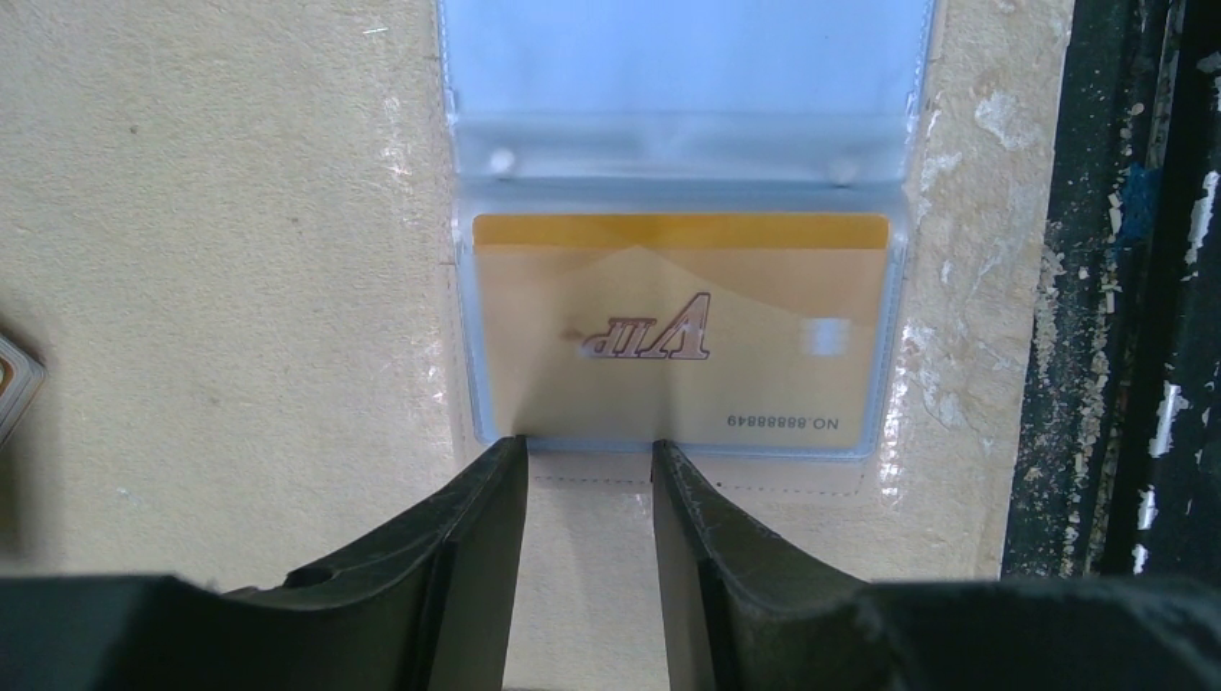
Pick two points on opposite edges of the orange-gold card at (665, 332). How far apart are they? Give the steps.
True span ~ 8.8 cm
Opposite edges: (481, 332), (881, 332)
Span in the image = 881 - 481 = 400 px
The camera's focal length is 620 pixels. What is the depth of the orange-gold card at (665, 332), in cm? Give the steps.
Depth = focal length * true span / span in the image = 620 * 8.8 / 400 = 13.6 cm
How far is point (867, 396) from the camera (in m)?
0.139
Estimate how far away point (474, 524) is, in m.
0.093
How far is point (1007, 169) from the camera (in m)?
0.130
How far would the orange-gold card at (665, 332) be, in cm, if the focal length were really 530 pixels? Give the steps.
Depth = focal length * true span / span in the image = 530 * 8.8 / 400 = 11.7 cm
